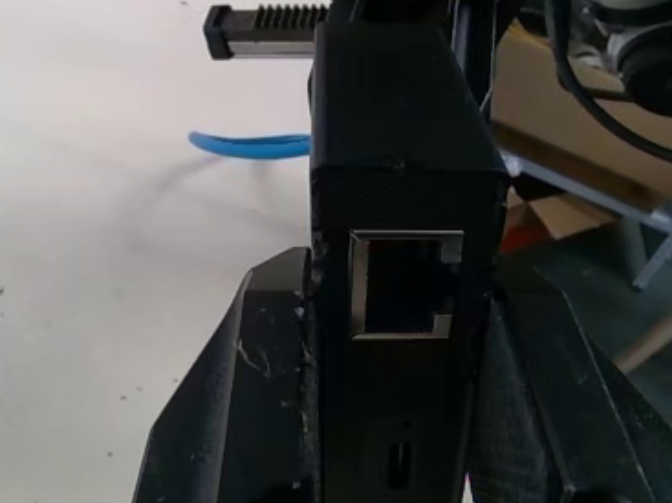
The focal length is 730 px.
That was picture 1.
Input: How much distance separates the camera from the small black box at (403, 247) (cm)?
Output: Roughly 7.7 centimeters.
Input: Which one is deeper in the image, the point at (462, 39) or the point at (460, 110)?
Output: The point at (462, 39).
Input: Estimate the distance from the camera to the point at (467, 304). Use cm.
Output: Roughly 8.0 centimeters.
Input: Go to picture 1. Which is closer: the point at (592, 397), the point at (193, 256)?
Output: The point at (592, 397).
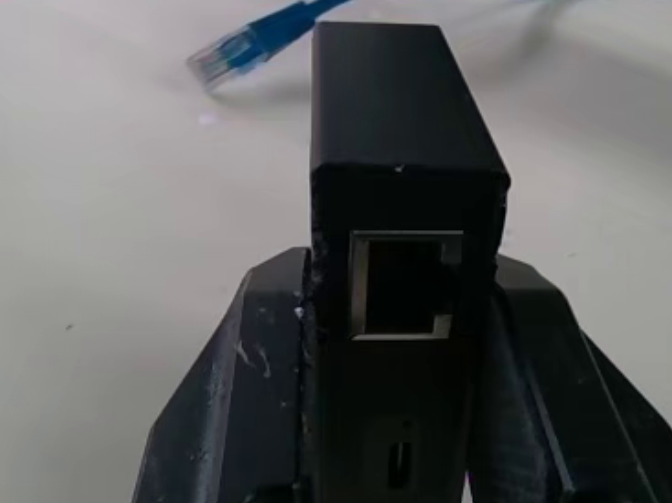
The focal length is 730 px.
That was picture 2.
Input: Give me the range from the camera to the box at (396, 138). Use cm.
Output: Roughly 7.7 centimeters.
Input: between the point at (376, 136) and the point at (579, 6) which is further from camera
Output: The point at (579, 6).
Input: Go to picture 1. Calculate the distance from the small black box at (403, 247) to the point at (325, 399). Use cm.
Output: Roughly 2.1 centimeters.
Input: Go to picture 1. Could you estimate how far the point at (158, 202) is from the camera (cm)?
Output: Roughly 32.5 centimeters.
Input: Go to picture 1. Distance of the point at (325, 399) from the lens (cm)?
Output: Roughly 8.5 centimeters.
